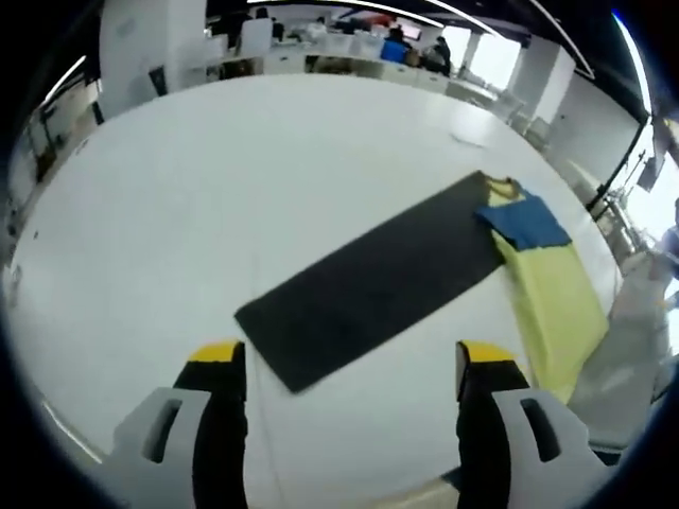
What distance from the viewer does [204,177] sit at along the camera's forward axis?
0.272m

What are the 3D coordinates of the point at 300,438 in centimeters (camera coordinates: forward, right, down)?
(12.3, -3.7, 14.6)

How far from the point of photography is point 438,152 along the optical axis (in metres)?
0.418

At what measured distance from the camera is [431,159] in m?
0.389

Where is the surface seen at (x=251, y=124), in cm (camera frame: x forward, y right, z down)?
(38.4, -20.0, -25.5)

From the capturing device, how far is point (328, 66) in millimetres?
2661

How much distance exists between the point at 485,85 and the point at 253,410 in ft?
17.053

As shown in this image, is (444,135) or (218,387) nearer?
(218,387)

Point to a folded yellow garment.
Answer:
(554,308)

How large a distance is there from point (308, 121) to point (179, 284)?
392 millimetres

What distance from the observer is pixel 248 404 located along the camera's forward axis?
13.2cm

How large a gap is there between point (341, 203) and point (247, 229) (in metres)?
0.116

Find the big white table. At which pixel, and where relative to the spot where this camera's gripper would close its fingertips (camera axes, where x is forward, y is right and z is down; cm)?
(191,202), offset (11.8, -20.6, -11.2)

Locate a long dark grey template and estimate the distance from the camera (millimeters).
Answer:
(377, 292), 210 millimeters

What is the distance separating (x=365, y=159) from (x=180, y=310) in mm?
330

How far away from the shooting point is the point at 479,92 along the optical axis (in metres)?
2.061

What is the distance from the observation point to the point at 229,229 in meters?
0.227

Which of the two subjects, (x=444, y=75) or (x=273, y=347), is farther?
(x=444, y=75)

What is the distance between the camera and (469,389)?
6.7cm

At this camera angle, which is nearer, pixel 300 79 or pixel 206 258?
pixel 206 258
